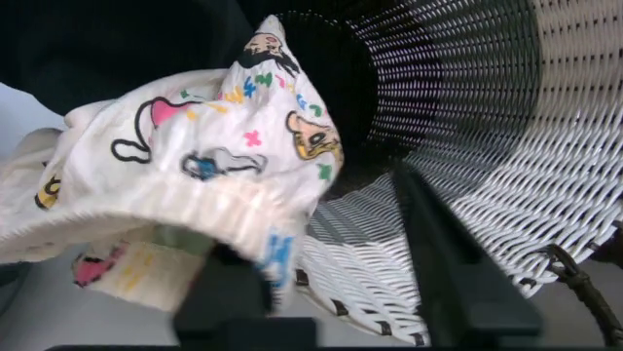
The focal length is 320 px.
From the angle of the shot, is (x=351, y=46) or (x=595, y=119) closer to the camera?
(x=595, y=119)

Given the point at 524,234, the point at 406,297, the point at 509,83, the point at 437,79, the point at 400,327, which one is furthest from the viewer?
the point at 437,79

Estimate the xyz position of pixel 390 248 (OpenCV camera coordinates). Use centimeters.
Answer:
(8.5, 7.7, 33.7)

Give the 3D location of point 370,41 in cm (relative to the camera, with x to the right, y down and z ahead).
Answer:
(10.5, -23.9, 56.1)

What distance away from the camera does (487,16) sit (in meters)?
0.411

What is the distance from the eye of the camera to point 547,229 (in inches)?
11.54

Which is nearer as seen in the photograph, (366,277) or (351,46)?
(366,277)

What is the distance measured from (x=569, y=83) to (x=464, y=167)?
0.157 meters

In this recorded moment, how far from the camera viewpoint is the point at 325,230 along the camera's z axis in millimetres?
374

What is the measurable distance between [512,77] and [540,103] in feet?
0.175

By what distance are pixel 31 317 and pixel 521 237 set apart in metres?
0.722

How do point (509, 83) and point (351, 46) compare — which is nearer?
point (509, 83)

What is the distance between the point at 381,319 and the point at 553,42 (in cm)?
40.0

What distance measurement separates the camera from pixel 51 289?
51.9 centimetres

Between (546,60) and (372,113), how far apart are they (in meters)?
0.294

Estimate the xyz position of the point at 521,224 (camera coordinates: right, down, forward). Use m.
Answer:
(0.207, 0.048, 0.309)

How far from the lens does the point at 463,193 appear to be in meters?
0.394

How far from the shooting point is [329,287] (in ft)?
0.647

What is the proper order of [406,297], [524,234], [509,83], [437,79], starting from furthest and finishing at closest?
[437,79] > [509,83] > [524,234] > [406,297]

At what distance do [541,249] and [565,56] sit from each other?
0.259 m

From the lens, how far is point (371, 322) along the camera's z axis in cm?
19.1

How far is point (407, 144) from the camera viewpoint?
0.549m

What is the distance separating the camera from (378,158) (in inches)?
22.15
